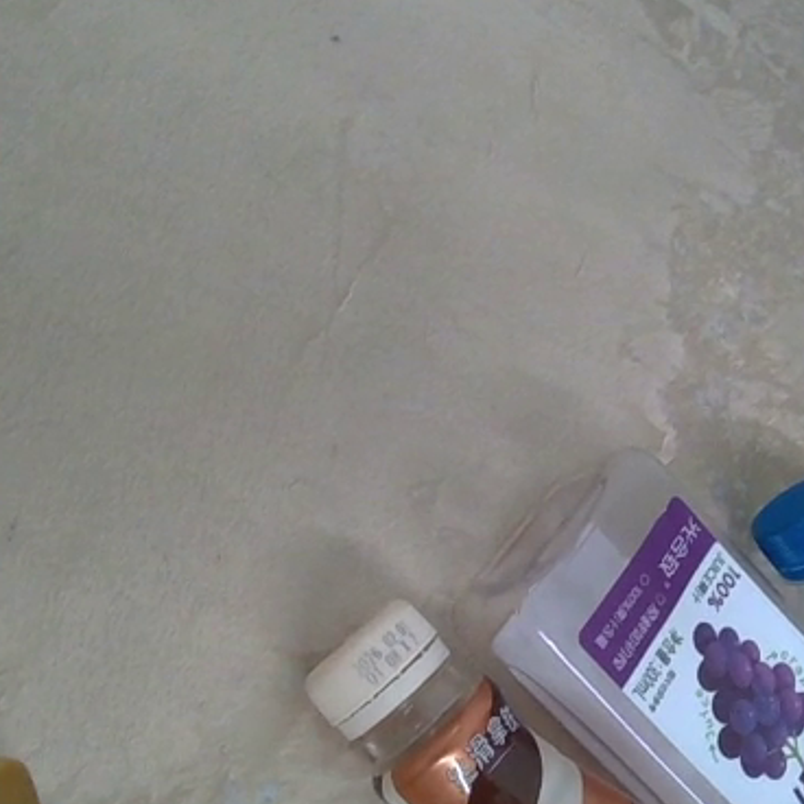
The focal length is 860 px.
Prompt: Moving a pointer rightward across the image, is the white cap at column 376, row 669 reached after the grape-juice bottle at column 615, row 604?
Response: no

Prompt: Suppose the frame were flipped horizontally; would the white cap at column 376, row 669 then be rightward of the grape-juice bottle at column 615, row 604?
Response: yes

